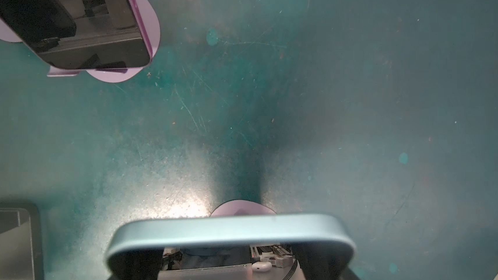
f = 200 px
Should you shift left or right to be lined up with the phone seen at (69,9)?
left

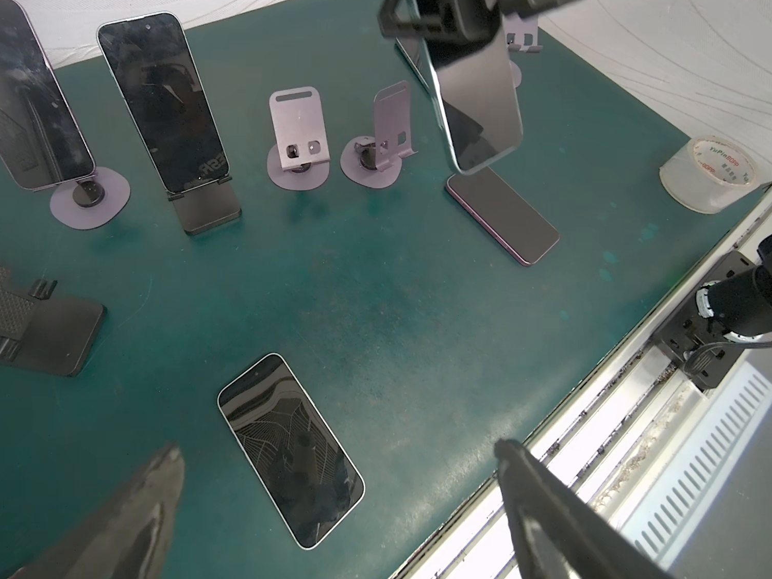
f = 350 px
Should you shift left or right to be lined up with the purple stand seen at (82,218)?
left

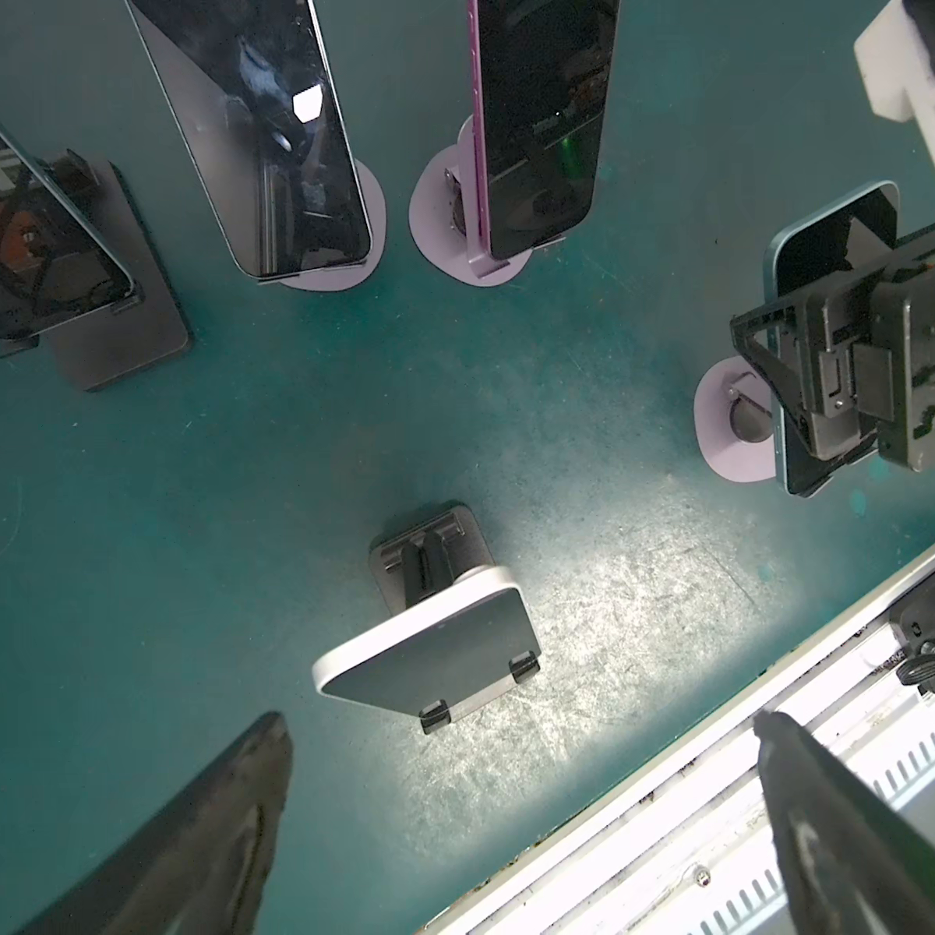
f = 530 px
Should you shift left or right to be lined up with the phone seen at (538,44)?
right

